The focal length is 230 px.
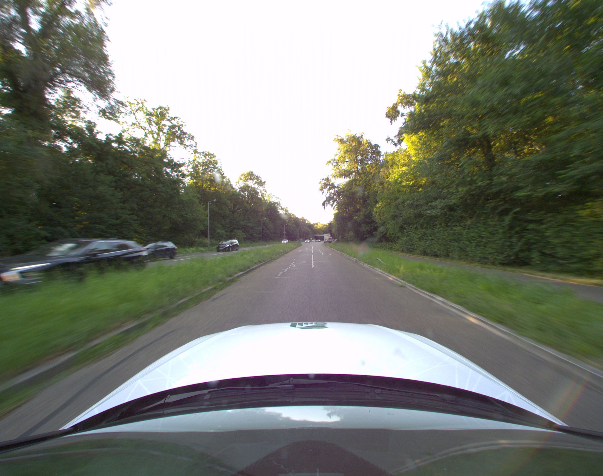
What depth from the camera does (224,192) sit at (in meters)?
50.2

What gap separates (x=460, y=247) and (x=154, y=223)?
99.2 feet

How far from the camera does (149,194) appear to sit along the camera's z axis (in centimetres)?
2598

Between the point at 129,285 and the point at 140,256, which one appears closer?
the point at 129,285

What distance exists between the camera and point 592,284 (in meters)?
6.33

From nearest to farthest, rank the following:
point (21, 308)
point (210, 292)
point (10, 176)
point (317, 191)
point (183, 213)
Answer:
point (21, 308)
point (210, 292)
point (10, 176)
point (183, 213)
point (317, 191)

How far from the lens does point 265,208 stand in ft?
246

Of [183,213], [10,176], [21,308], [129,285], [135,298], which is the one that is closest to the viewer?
[21,308]

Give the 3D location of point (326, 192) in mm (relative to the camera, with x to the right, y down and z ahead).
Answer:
(3924, -8439, 43455)

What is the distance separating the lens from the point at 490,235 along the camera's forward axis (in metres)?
10.2

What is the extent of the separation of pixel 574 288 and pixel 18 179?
2482 centimetres

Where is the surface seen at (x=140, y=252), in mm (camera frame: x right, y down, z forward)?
(-6967, 658, 9517)

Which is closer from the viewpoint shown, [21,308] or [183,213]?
[21,308]

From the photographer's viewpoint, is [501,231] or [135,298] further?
[501,231]

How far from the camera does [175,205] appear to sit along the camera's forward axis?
31676mm

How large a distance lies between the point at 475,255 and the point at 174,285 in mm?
12914

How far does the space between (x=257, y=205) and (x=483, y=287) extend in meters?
71.3

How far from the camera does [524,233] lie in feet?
29.2

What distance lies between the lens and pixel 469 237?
1169 cm

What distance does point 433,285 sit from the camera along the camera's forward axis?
19.6 ft

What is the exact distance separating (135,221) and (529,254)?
2950 cm

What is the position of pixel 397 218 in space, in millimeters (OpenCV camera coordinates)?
(8600, -1669, 21021)

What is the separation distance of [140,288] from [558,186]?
12655 millimetres
